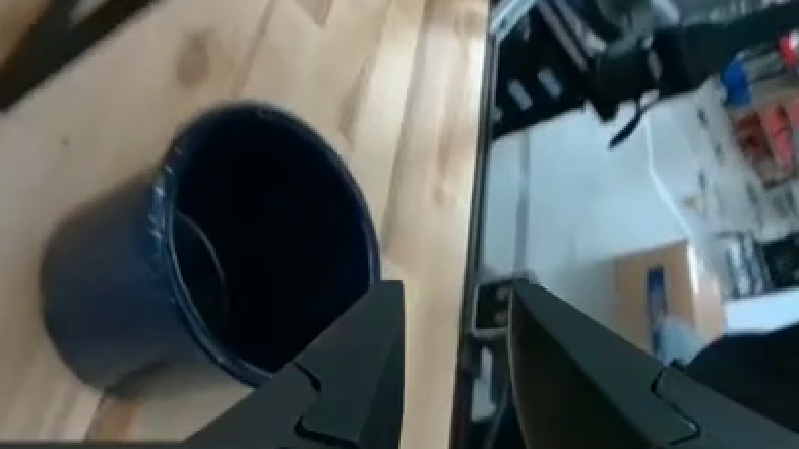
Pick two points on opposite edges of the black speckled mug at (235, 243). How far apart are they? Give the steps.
Actual size ≈ 12.4 cm
Endpoints: (74, 370), (340, 162)
Apparent size = √((340 - 74)² + (370 - 162)²) = 338 px
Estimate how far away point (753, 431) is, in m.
0.060
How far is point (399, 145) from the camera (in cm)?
46.8
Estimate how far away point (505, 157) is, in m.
2.582
